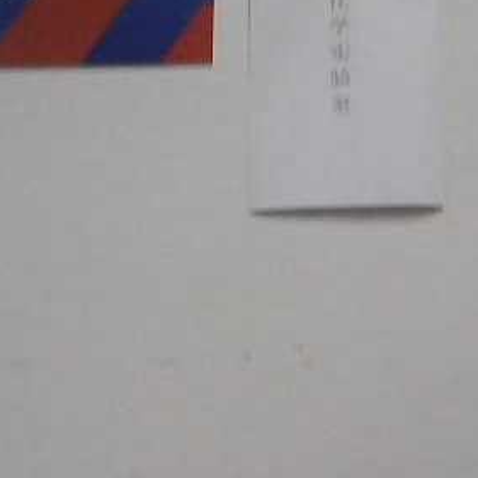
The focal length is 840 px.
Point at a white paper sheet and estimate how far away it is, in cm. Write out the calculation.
Pixel: (346, 60)
Opposite edges: (252, 86), (439, 86)
Size in pixels = 439 - 252 = 187 px
Real size ≈ 20.0 cm
Depth = focal length * real size / size in pixels = 840 * 20.0 / 187 = 89.8 cm
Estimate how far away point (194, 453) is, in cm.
86.6
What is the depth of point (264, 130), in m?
0.91
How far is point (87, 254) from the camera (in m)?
0.91
